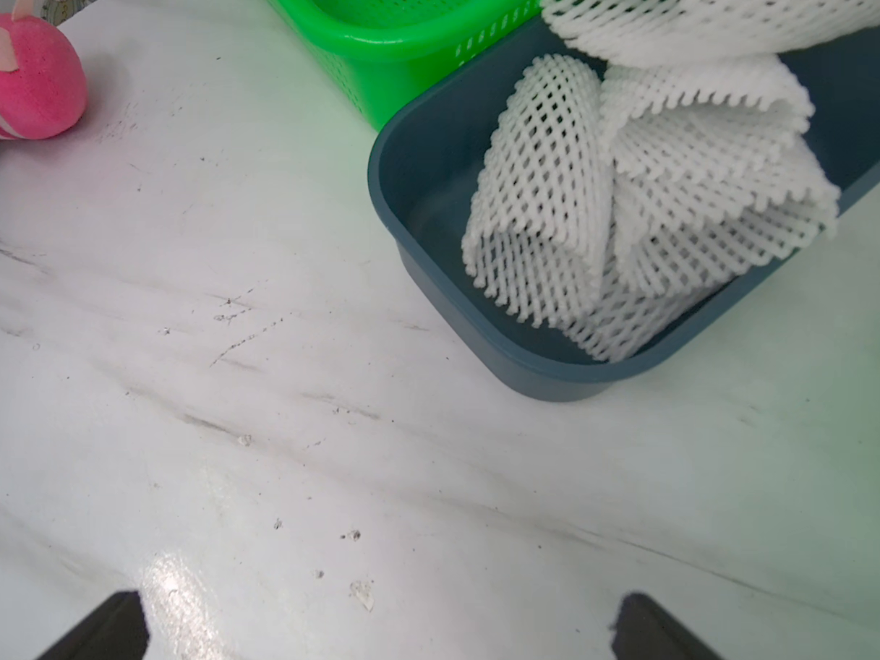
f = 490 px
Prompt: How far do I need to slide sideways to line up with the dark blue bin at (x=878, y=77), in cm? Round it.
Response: 24 to the right

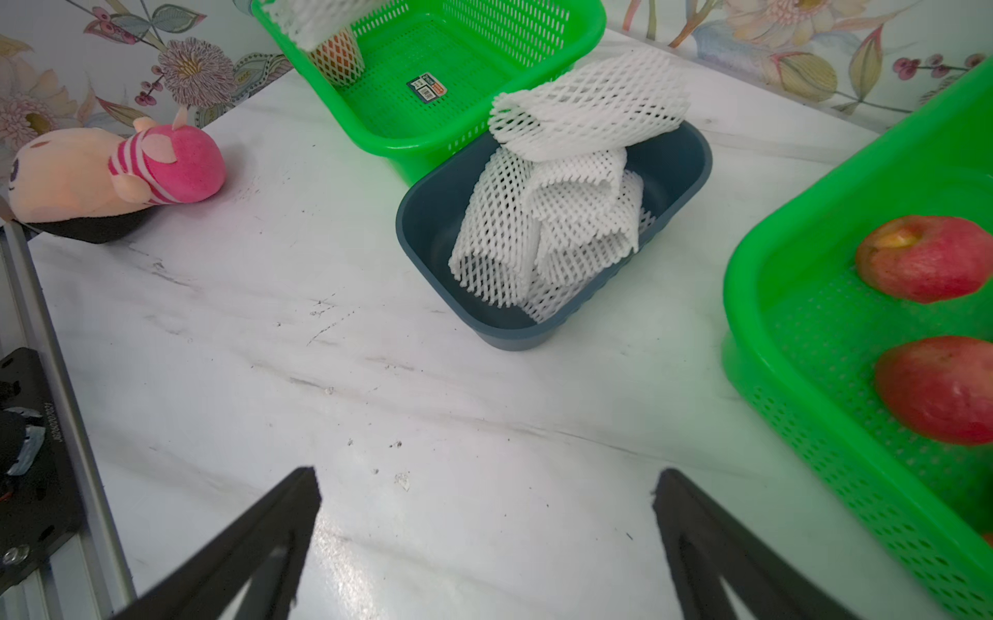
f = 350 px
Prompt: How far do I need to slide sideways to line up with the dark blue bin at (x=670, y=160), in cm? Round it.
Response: 16 to the right

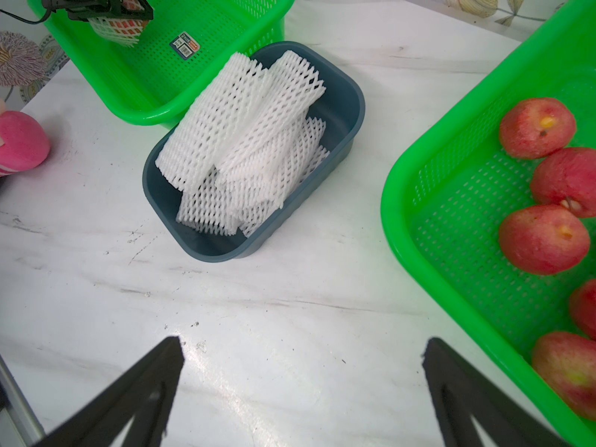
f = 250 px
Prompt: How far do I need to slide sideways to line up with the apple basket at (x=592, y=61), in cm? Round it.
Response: 33 to the right

